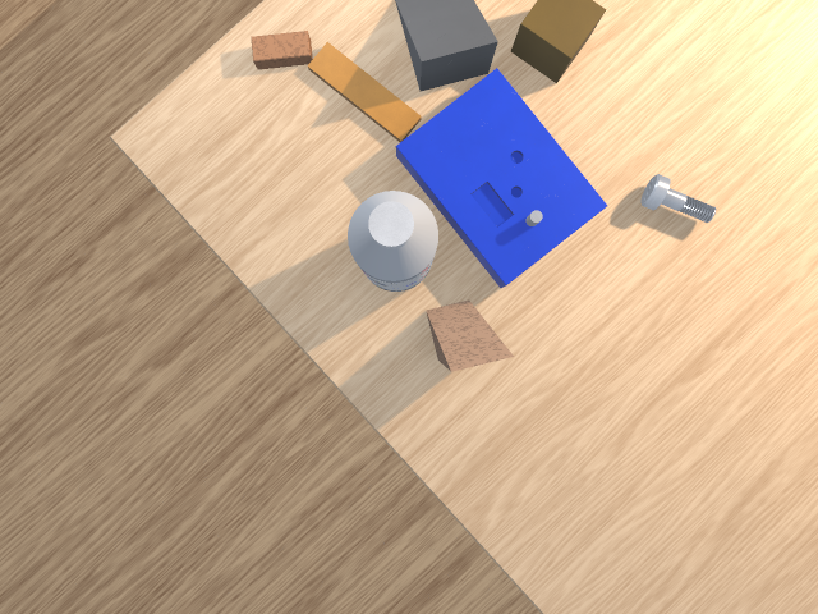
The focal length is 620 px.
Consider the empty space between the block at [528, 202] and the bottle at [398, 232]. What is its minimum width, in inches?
around 0.9 inches
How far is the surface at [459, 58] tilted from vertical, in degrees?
around 1 degree
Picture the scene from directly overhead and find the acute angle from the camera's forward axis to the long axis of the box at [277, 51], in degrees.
around 83 degrees
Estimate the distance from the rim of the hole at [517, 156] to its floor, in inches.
around 0.2 inches
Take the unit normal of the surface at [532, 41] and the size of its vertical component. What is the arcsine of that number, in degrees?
around 1 degree
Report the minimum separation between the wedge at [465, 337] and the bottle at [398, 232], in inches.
around 0.9 inches
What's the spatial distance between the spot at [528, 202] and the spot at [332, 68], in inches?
around 8.6 inches
